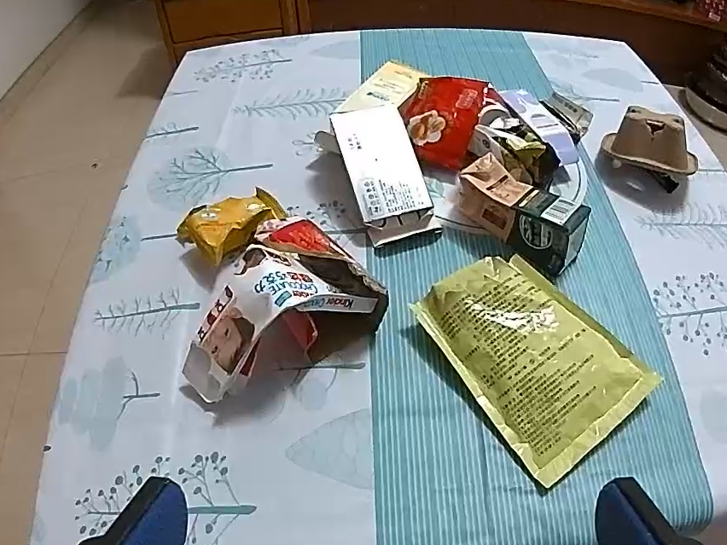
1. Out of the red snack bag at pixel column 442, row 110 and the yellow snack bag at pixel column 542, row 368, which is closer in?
the yellow snack bag
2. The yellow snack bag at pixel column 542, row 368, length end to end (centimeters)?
about 15.0 cm
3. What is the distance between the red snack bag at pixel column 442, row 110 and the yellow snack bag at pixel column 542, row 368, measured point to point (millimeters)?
about 261 mm
